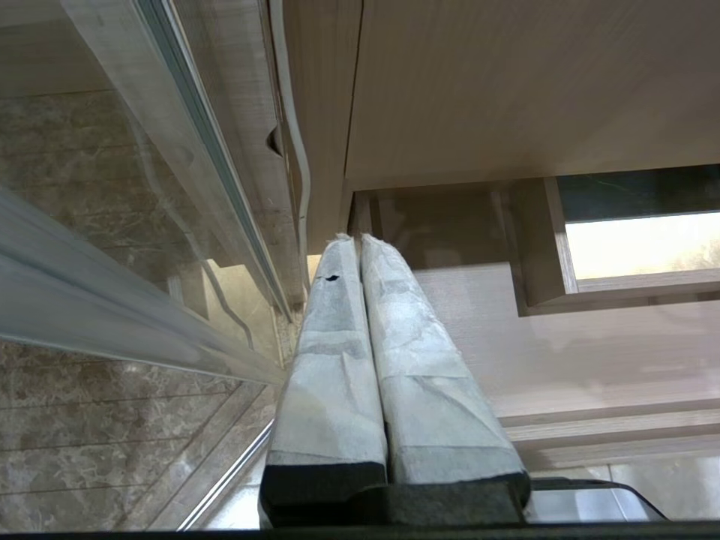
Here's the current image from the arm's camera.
Question: Of the two, the point at x=418, y=196 and the point at x=650, y=147, which is closest to the camera? Tell me briefly.
Answer: I'd say the point at x=650, y=147.

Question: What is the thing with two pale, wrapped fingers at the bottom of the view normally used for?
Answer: It is a gripper, used for grasping and holding objects.

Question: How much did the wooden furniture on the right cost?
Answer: I can't tell what it cost from the photo.

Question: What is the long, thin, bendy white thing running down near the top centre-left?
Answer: A white cable

